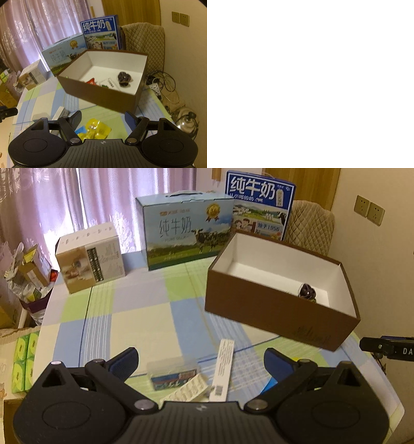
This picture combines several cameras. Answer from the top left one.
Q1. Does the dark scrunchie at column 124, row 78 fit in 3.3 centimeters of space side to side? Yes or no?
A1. No

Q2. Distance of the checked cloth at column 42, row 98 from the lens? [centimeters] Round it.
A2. 48 centimeters

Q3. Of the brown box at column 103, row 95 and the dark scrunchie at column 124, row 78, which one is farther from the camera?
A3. The dark scrunchie

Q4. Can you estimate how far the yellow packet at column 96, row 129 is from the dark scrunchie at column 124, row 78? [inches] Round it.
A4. 9 inches

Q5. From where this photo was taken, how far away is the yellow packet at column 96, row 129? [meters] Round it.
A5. 0.29 meters

